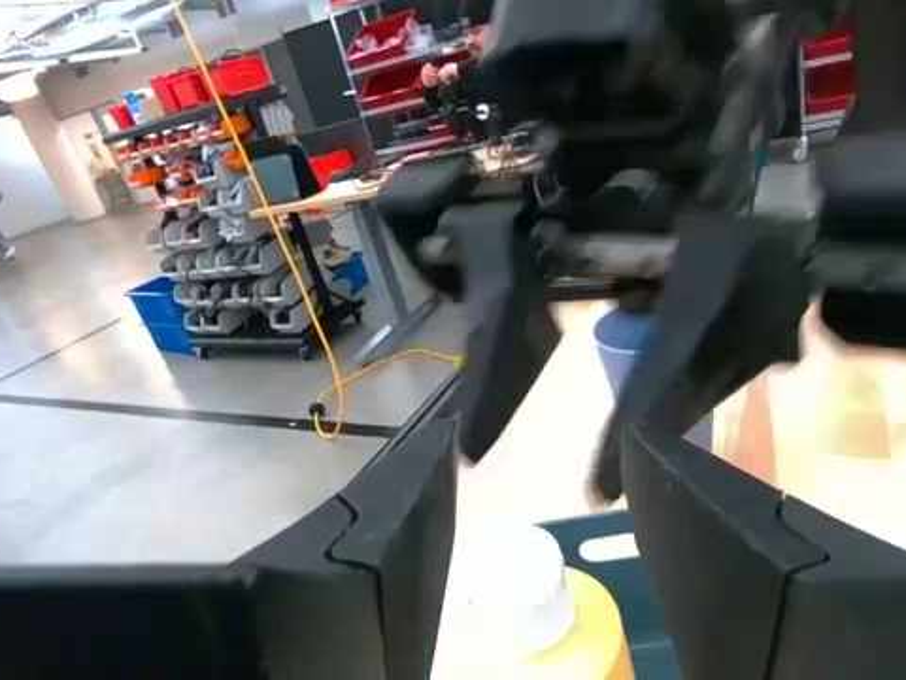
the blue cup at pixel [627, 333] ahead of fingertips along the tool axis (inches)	12.0
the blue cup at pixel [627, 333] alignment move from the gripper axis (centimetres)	right 8.5; down 8.1
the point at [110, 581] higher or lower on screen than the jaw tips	lower
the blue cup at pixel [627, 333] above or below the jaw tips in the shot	above
